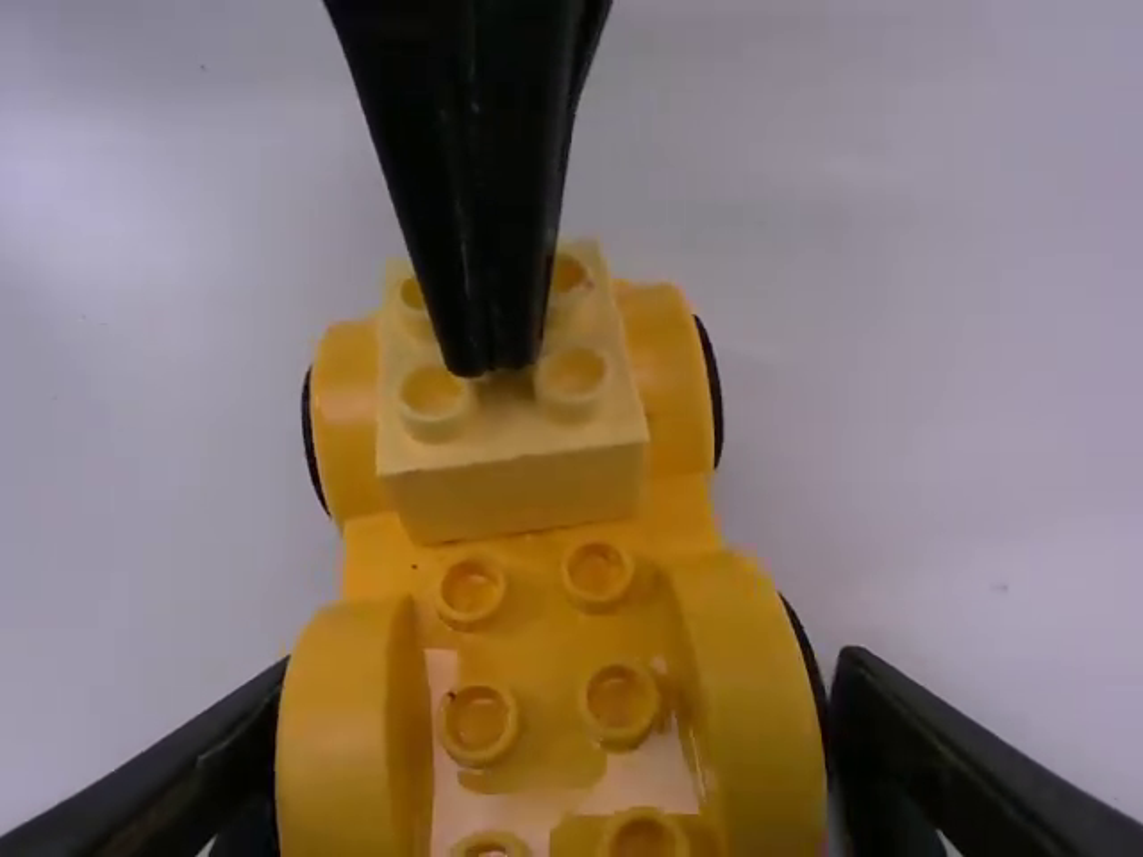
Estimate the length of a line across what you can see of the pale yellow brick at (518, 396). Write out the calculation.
Actual size ≈ 3.2 cm
Edge pixels: (376, 427), (635, 372)
Size in the image = sqrt((635 - 376)^2 + (427 - 372)^2) = 265 px
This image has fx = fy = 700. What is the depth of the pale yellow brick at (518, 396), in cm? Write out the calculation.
Depth = focal length * actual size / size in the image = 700 * 3.2 / 265 = 8.5 cm
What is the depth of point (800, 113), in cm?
18.5
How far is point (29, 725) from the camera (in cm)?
10.4
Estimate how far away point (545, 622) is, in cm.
8.6
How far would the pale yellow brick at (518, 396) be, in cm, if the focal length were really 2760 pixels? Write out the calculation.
Depth = focal length * actual size / size in the image = 2760 * 3.2 / 265 = 33.3 cm
